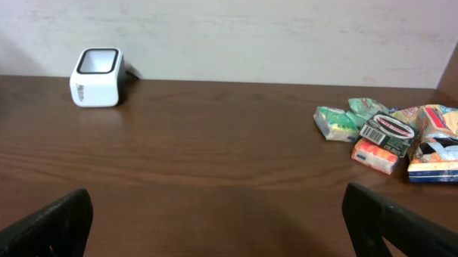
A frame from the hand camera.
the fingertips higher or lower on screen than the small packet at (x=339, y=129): Lower.
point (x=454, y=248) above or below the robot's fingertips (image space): Below.
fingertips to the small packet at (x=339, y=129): 37 centimetres.
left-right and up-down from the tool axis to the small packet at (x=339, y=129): 21 centimetres right / 11 centimetres down.
